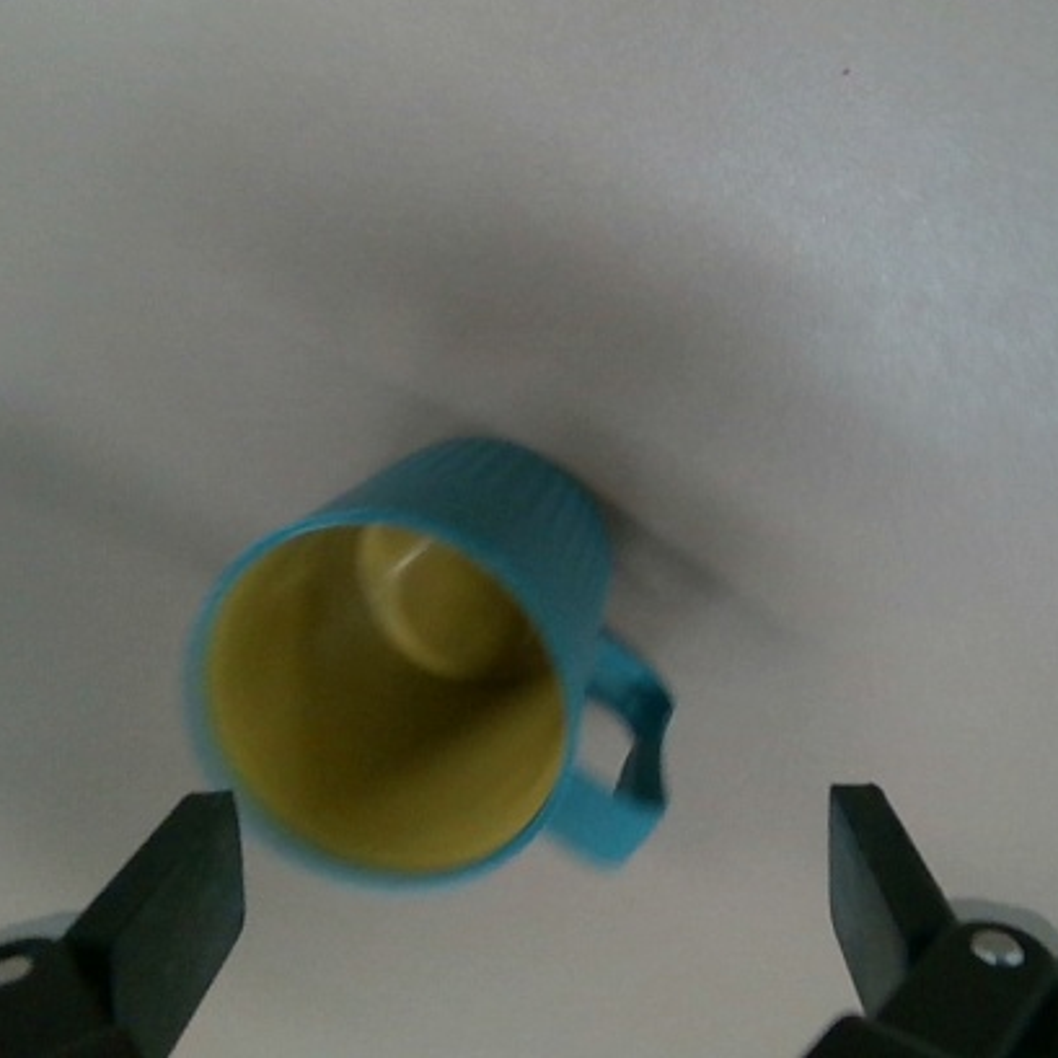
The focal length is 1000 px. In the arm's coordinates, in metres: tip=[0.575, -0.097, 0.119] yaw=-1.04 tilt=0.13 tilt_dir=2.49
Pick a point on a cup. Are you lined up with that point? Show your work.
Cup: pixel (402, 658)
Spot straight below the gripper: (581, 671)
Error right in the image ≈ -0.061 m
Error up in the image ≈ -0.023 m
Image right, in the arm's axes = (cos(yaw), sin(yaw)) = (cos(-1.04), sin(-1.04)) = (0.506, -0.862)
Image up, in the arm's axes = (-sin(yaw), cos(yaw)) = (0.862, 0.506)
Move = error right * image right + error up * image up = -0.061 * (0.506, -0.862) + (-0.023) * (0.862, 0.506) = (-0.051, 0.041) m
Goal = tip + move = (0.575, -0.097) + (-0.051, 0.041) = (0.524, -0.056) m
Distance to move = sqrt((-0.051)^2 + 0.041^2) = 0.065 m
Lined up (within 0.02 m)? 0.065 >= 0.02, so no
